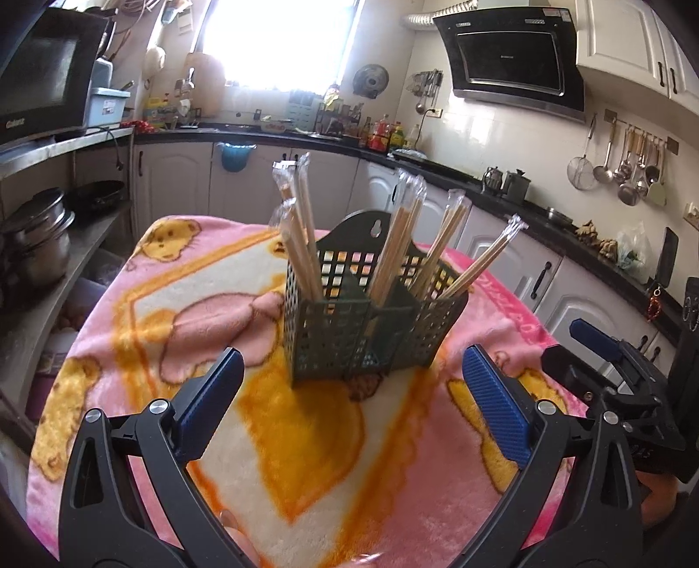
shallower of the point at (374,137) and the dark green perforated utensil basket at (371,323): dark green perforated utensil basket at (371,323)
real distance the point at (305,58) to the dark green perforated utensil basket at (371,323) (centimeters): 208.6
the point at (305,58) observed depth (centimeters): 147.0
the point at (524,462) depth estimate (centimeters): 5.0
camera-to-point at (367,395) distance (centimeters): 26.0
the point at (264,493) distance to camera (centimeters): 14.9
